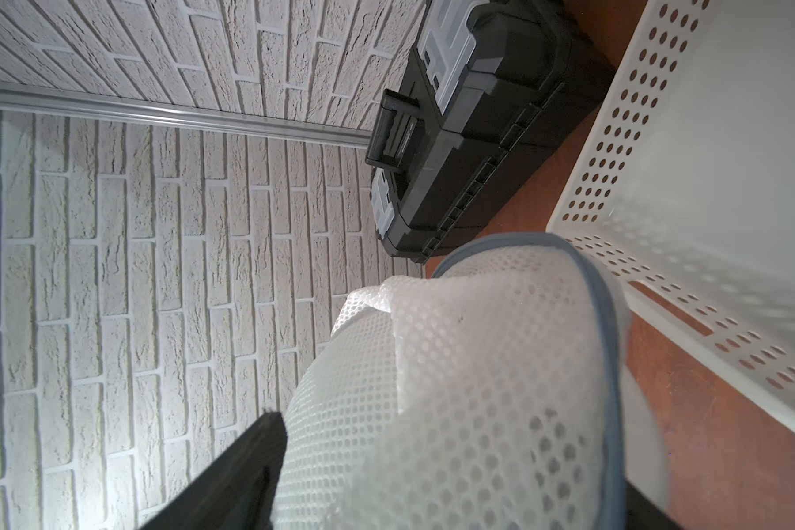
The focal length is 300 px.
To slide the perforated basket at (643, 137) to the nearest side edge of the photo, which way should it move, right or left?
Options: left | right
right
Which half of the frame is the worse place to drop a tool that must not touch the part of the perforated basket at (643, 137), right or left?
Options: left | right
right
